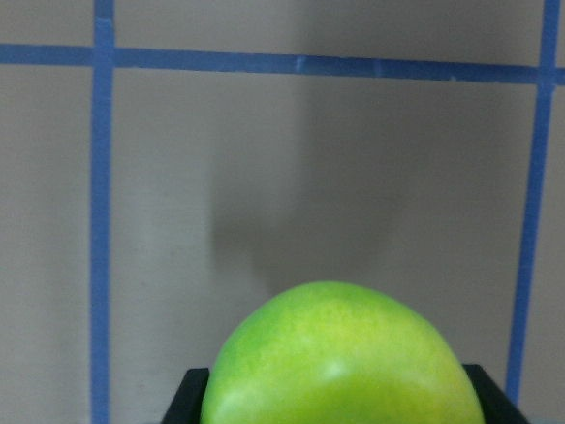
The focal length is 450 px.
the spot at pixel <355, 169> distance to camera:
244 millimetres.
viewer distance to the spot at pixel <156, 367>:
246 millimetres.
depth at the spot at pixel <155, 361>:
246 millimetres.
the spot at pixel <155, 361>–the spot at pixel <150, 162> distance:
108 millimetres.
